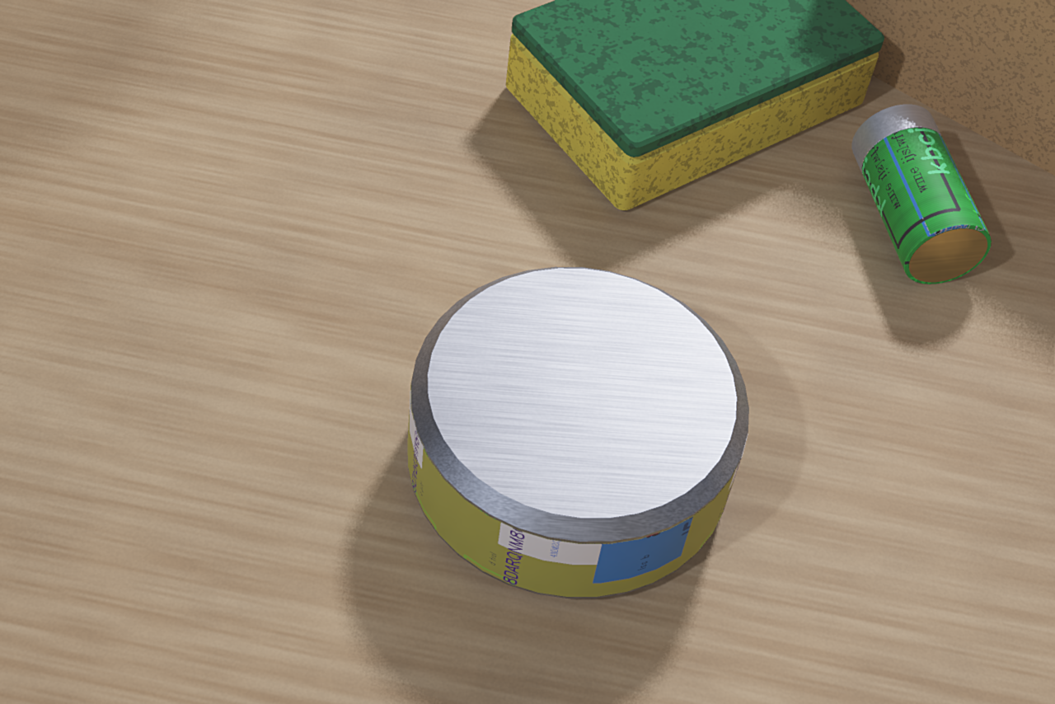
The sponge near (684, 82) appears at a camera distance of 48.5 cm.
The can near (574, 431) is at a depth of 39.7 cm.
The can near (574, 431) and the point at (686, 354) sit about 3.9 cm from each other.
